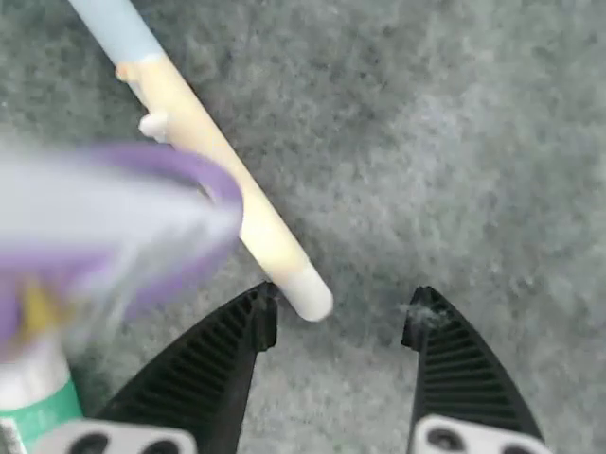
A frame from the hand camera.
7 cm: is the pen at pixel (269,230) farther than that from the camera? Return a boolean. True
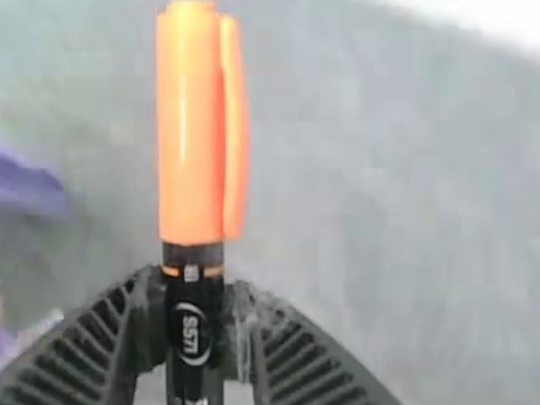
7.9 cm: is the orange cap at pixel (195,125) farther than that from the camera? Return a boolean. True
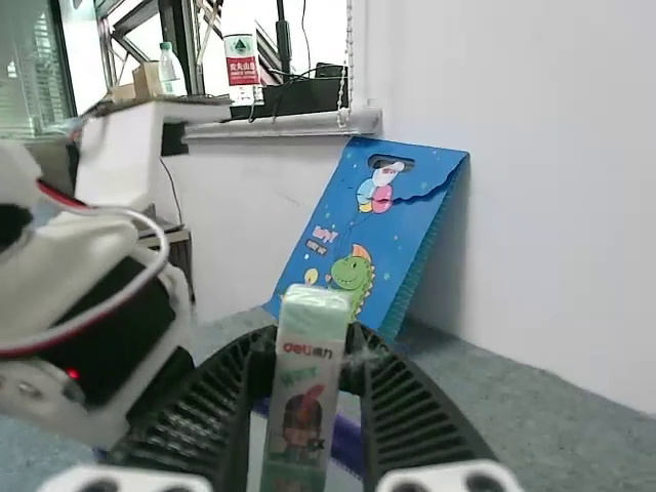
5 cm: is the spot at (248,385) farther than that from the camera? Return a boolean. True
